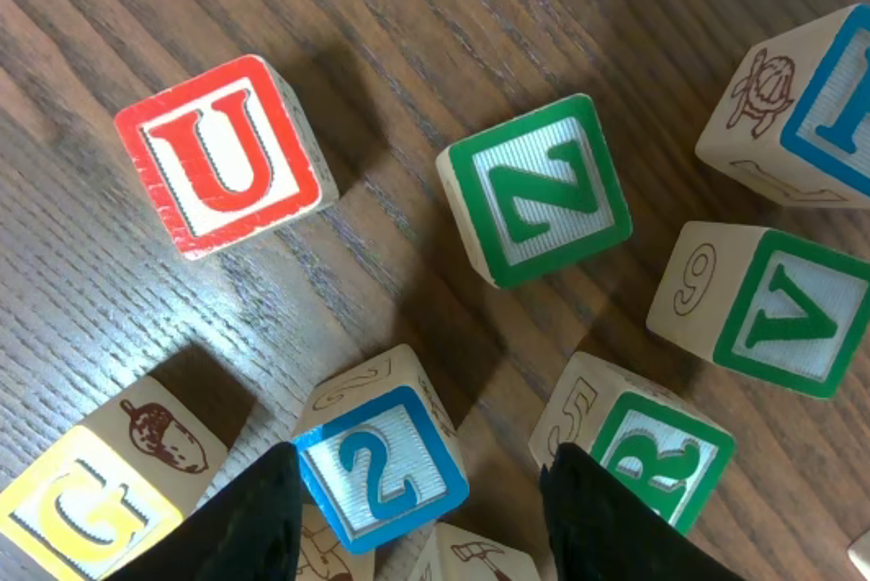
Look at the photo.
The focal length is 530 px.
### how much to nudge the hand left or right for the blue-topped block near [375, 436]
In cm, please. Answer in JSON. Use signs: + is left.
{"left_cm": 0.8}

### How much does the wrist need to advance for the fingertips to be even with the blue-topped block near [375, 436]? In cm, please. Answer in JSON.
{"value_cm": 1.4}

